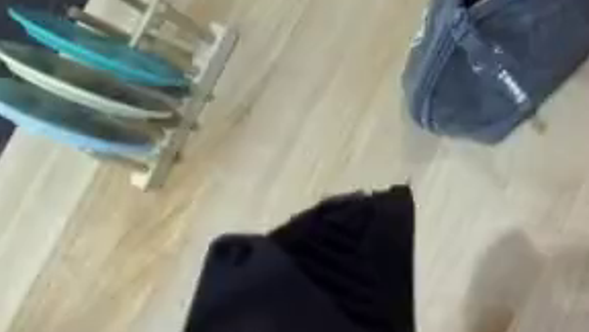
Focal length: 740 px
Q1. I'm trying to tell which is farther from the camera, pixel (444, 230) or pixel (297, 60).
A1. pixel (297, 60)

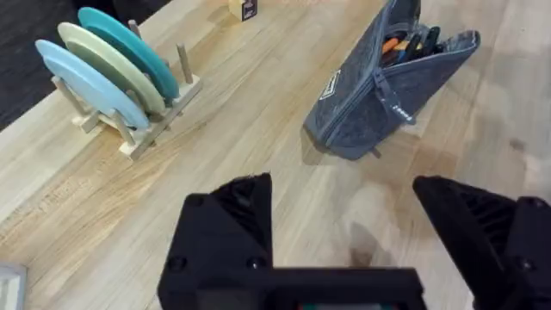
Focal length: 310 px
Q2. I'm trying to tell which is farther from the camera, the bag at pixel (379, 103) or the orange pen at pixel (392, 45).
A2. the orange pen

